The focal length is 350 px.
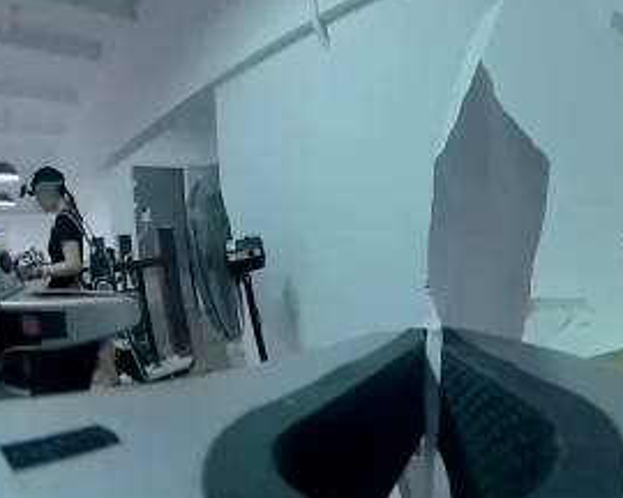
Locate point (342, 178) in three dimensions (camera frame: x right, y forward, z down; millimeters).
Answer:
(135, 1600, -320)

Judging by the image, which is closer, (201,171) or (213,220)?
(213,220)

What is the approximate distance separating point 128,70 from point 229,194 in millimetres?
2521

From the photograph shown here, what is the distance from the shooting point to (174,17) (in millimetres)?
2709

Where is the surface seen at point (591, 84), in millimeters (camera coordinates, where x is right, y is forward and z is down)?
(878, 783, -509)

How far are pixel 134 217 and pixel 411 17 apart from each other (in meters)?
3.76

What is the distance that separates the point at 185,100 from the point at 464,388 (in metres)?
2.91

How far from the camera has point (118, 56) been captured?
376.9cm

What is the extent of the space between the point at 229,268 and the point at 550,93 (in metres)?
1.55

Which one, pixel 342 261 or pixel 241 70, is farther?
pixel 241 70

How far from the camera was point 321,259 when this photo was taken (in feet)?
5.79

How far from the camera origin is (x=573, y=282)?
3.120 feet

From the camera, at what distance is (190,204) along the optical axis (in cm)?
172.8

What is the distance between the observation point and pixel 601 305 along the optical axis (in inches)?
34.81

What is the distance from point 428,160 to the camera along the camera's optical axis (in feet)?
4.18

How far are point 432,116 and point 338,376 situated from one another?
1.34 meters

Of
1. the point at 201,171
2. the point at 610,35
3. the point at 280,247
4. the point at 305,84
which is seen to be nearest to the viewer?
the point at 610,35

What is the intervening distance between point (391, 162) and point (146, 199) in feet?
11.24

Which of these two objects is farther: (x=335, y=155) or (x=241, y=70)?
(x=241, y=70)

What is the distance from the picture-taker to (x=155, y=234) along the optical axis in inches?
141.87

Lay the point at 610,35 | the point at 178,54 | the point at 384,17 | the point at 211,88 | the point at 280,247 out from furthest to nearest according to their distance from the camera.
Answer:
the point at 178,54 → the point at 211,88 → the point at 280,247 → the point at 384,17 → the point at 610,35

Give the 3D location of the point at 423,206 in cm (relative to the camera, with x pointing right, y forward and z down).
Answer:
(43.3, 132.2, -16.0)

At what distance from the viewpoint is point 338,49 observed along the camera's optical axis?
152.3 cm
